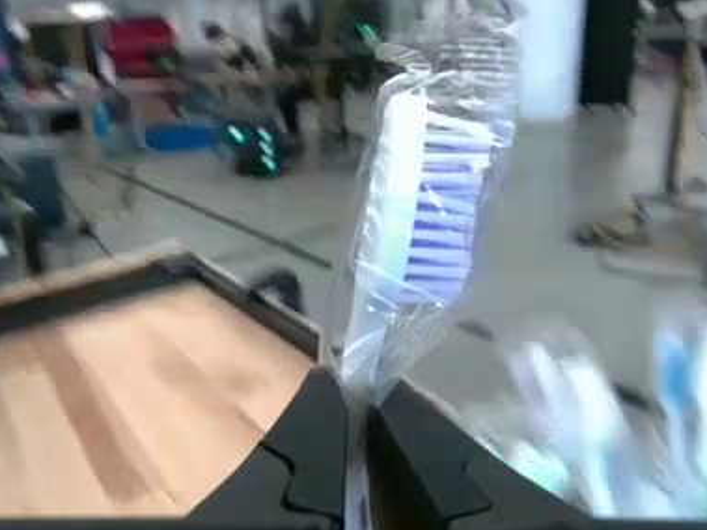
[request] Tell me the distance from the camera to the wrapped toothbrush at (418,187). (Unit: metres)
[reply] 0.099 m
[request] Next, the distance between the point at (234,359) and the wrapped toothbrush at (418,187). (Unit: metres)
[reply] 0.531 m
[request] depth of the point at (234,359)
(Unit: metres)
[reply] 0.602 m
[request] The point at (657,295) and the point at (383,193): which one is nearer to the camera?
[reply] the point at (383,193)
